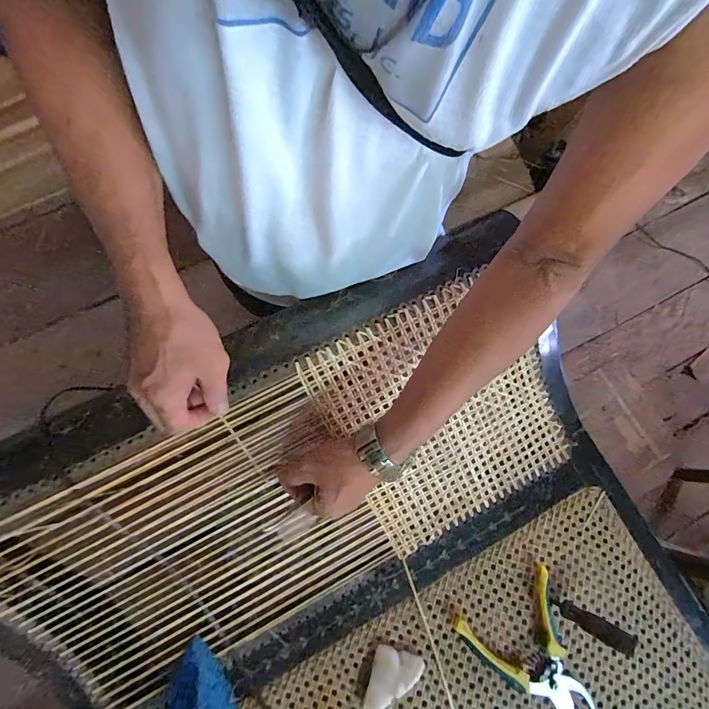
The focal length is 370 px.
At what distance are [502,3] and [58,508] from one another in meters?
0.511

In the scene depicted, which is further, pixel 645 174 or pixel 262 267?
pixel 262 267

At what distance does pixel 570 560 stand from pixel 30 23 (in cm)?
73.4

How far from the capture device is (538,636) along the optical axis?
436 mm

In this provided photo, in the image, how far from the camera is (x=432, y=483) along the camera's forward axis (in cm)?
47.6

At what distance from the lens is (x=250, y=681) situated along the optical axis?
43.6 cm

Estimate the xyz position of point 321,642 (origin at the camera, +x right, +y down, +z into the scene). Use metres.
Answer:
(-0.040, 0.365, 0.448)

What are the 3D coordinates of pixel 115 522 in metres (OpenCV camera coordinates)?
(-0.251, 0.179, 0.392)

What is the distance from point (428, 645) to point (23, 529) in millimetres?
470

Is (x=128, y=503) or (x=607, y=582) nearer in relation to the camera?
(x=128, y=503)

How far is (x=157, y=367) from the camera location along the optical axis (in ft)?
1.038

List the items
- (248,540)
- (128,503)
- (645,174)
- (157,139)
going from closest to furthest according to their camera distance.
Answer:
1. (645,174)
2. (157,139)
3. (128,503)
4. (248,540)

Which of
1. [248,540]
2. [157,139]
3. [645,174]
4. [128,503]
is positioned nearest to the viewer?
[645,174]

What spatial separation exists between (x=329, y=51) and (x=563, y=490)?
0.553 m

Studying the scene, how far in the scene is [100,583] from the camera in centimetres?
41.4

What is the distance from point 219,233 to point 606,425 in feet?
4.802

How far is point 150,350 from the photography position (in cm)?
31.5

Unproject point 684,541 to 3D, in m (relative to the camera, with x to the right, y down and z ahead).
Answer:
(1.105, 0.627, 1.155)

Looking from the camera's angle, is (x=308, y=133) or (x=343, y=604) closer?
(x=308, y=133)

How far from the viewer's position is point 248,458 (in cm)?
41.5

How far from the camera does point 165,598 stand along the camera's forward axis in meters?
0.435

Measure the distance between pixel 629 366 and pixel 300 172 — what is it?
5.271 feet

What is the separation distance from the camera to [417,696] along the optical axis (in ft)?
1.404
